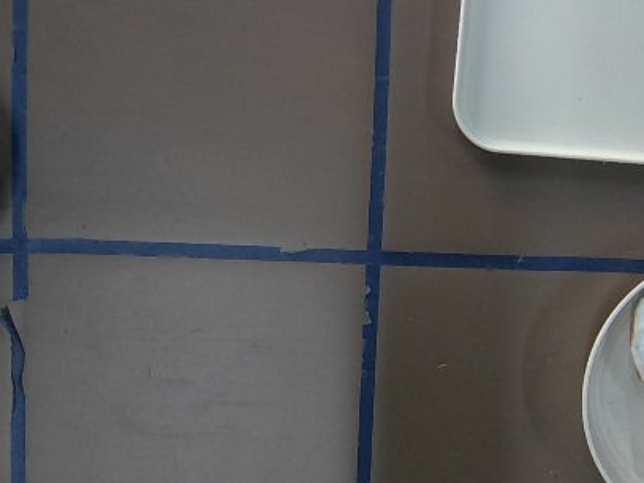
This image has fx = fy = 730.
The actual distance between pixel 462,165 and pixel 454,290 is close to 8.6 centimeters.
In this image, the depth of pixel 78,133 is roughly 50.1 centimeters.
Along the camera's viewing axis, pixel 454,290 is 50.2 centimeters out.
